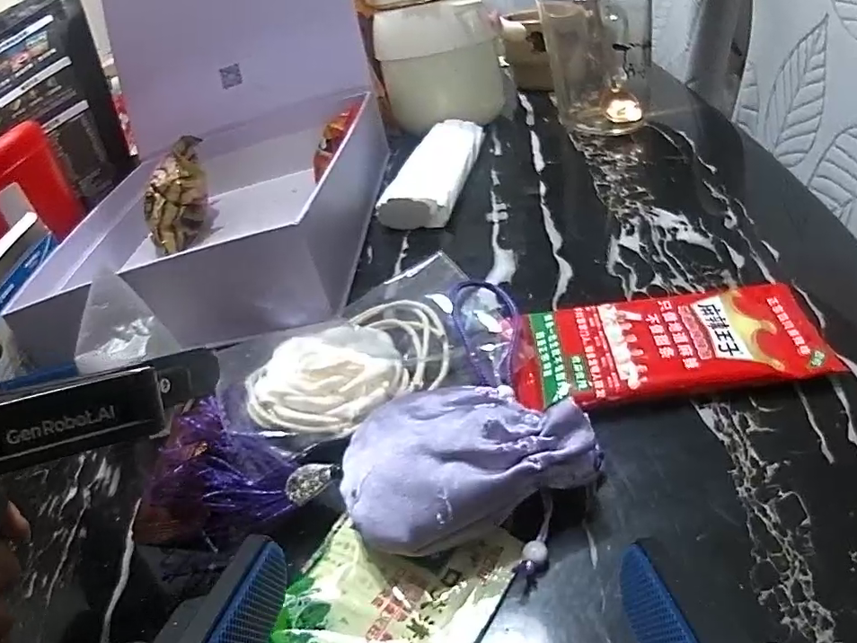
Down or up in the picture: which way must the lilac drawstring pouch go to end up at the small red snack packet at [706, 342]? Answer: up
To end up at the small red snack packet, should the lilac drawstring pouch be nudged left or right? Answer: right
